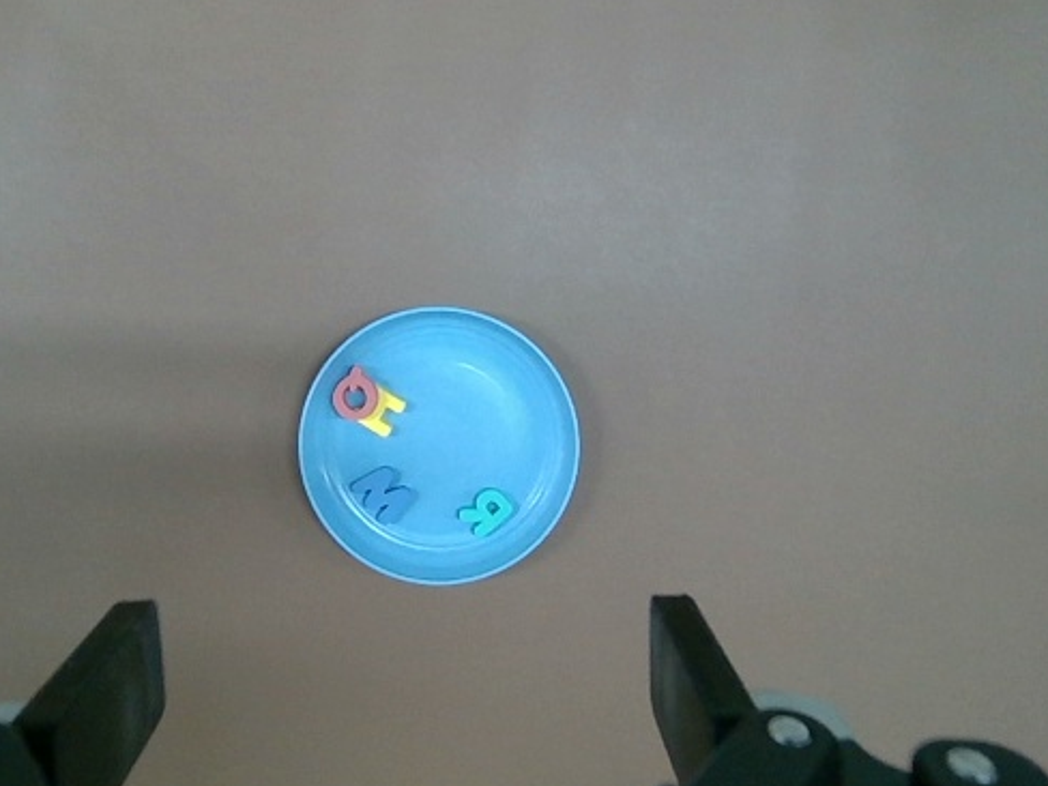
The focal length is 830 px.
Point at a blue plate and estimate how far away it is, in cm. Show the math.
Pixel: (441, 447)
Edge pixels: (299, 445), (578, 445)
Span in pixels = 578 - 299 = 279 px
Real span ≈ 19.8 cm
Distance = focal length × real span / span in pixels = 830 × 19.8 / 279 = 58.9 cm
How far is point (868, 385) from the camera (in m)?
0.604
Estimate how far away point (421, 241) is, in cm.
60.2
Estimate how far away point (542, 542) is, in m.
0.587
